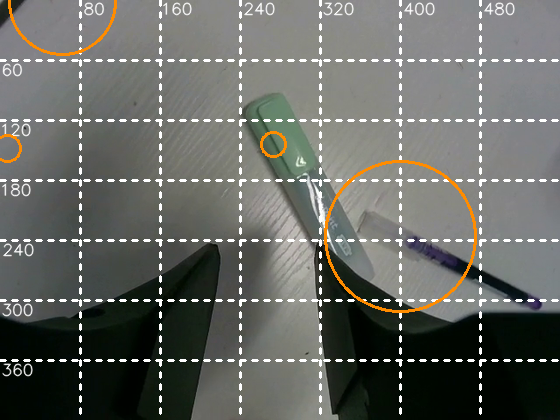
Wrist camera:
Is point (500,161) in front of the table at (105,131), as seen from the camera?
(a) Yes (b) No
(b)
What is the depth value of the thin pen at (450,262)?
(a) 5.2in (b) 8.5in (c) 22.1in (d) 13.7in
(b)
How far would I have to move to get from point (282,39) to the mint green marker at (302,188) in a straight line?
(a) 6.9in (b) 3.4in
(b)
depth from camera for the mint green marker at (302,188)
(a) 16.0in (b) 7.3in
(b)
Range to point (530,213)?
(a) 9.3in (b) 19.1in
(a)
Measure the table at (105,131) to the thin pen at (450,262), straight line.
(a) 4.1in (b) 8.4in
(b)
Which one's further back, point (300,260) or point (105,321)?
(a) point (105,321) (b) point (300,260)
(b)
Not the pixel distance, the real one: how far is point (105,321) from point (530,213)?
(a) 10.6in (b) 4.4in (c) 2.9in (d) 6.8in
(a)
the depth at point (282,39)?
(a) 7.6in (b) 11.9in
(a)
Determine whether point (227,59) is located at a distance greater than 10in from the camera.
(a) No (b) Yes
(a)
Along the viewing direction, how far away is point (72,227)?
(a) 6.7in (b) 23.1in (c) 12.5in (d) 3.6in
(a)
